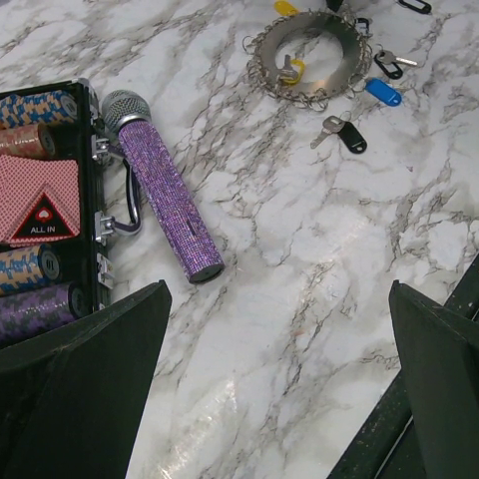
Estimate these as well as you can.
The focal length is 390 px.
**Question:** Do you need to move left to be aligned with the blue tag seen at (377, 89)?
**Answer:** No

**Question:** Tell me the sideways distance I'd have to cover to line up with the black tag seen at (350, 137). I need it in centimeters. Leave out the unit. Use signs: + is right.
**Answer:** 7.0

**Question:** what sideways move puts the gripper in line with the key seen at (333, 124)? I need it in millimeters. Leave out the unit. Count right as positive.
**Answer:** 52

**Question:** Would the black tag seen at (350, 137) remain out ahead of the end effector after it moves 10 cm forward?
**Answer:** Yes

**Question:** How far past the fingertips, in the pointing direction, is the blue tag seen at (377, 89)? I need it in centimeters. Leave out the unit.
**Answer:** 37.0

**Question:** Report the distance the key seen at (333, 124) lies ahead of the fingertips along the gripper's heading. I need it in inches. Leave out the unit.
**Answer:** 12.5

